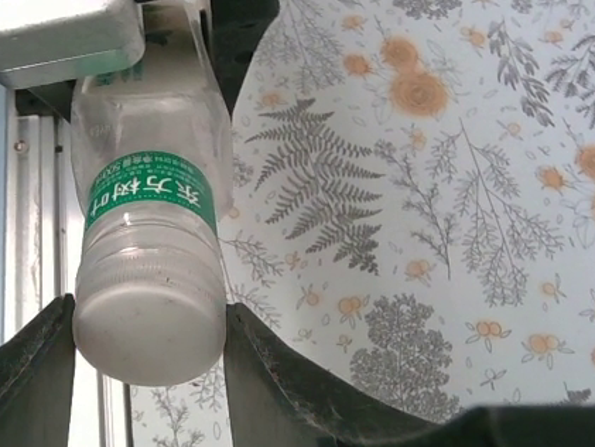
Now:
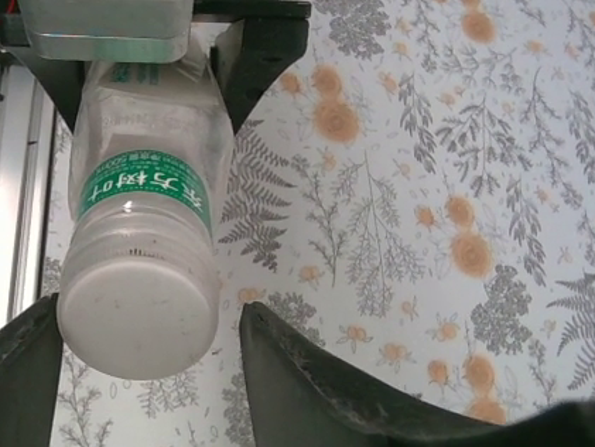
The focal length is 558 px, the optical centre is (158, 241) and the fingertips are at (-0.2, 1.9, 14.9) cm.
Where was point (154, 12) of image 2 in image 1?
[97, 28]
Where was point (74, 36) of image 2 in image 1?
[32, 65]
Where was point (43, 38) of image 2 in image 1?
[7, 74]
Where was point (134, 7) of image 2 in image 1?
[76, 29]
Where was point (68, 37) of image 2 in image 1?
[28, 67]
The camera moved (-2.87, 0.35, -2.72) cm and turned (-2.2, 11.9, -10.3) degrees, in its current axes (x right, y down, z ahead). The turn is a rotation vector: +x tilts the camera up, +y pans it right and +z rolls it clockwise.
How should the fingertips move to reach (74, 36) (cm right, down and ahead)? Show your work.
In image 1: (32, 65)
Lens distortion: small
With the camera's turn undone = (32, 65) rotated by (2.2, -11.9, 10.3) degrees = (-60, -4)
Parallax in x = -60 − 74 = -134 px
Pixels from centre = -60 − 158 = -218 px
Depth = (focal length × move right − pixels from centre × move ahead) ÷ parallax = (558 × (-2.87) − (-218) × (-2.72)) ÷ (-134) = (-1601.46 − 592.96) ÷ (-134) = -2194.42 ÷ (-134) = 16.4 cm
Right of the camera = (x − centre x) × depth ÷ focal length = (74 − 158) × 16.4 ÷ 558 = -2.5 cm
Down from the camera = (y − centre y) × depth ÷ focal length = (36 − 241) × 16.4 ÷ 558 = -6.0 cm
Offset = (right, down, depth) − fingertips = (-2.5, -6.0, 16.4) − (-0.2, 1.9, 14.9) = (-2.3, -7.9, 1.5) cm
Is that point where the fingertips would close? no
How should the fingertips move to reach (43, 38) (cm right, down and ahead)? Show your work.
In image 1: (7, 74)
Lens distortion: small
With the camera's turn undone = (7, 74) rotated by (2.2, -11.9, 10.3) degrees = (-91, -1)
Parallax in x = -91 − 43 = -134 px
Pixels from centre = -91 − 158 = -249 px
Depth = (focal length × move right − pixels from centre × move ahead) ÷ parallax = (558 × (-2.87) − (-249) × (-2.72)) ÷ (-134) = (-1601.46 − 677.28) ÷ (-134) = -2278.74 ÷ (-134) = 17.0 cm
Right of the camera = (x − centre x) × depth ÷ focal length = (43 − 158) × 17.0 ÷ 558 = -3.5 cm
Down from the camera = (y − centre y) × depth ÷ focal length = (38 − 241) × 17.0 ÷ 558 = -6.2 cm
Offset = (right, down, depth) − fingertips = (-3.5, -6.2, 17.0) − (-0.2, 1.9, 14.9) = (-3.3, -8.1, 2.1) cm
Is that point where the fingertips would close? no
